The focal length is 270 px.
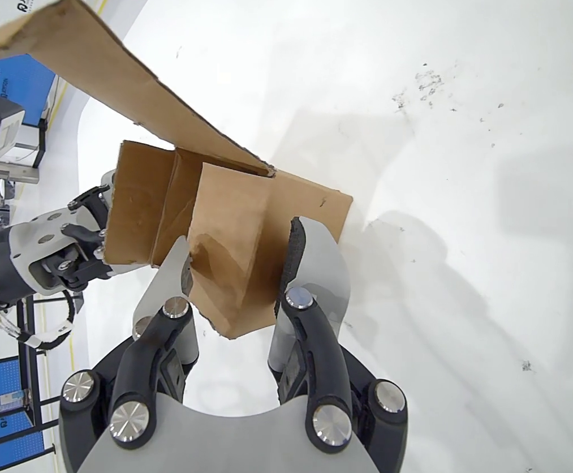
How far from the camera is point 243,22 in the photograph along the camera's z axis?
22.7 centimetres

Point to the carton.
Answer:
(229, 228)

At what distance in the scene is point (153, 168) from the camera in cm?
16.9

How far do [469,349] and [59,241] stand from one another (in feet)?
0.80

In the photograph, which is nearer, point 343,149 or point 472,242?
point 472,242

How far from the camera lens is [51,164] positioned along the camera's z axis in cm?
271.4

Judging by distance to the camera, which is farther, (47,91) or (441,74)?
(47,91)

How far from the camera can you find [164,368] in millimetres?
70

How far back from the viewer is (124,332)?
356 millimetres

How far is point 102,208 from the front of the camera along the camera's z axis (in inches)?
8.70

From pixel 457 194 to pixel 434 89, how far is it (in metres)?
0.06

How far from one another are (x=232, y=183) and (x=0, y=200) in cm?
513.2

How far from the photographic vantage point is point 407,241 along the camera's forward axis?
15.2 cm

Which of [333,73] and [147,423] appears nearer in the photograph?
[147,423]

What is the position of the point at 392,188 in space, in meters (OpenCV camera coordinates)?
(0.056, -0.026, 0.157)

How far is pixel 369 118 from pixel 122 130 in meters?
0.37

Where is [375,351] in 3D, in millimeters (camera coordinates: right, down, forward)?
(48, 65, 160)

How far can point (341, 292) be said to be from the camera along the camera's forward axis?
9.9 centimetres
